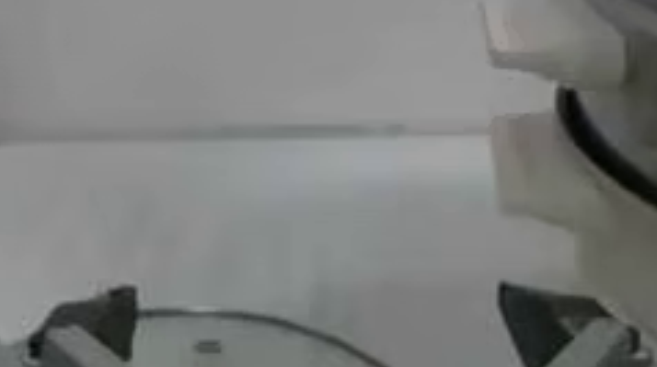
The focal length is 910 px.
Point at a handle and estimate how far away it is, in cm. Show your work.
Location: (550, 40)
Endpoints: (484, 31), (616, 31)
Span in pixels = 616 - 484 = 132 px
Real span ≈ 4.8 cm
Distance = focal length × real span / span in pixels = 910 × 4.8 / 132 = 33.1 cm
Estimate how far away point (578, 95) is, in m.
0.37
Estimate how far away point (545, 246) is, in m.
0.55
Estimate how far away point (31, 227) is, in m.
0.61
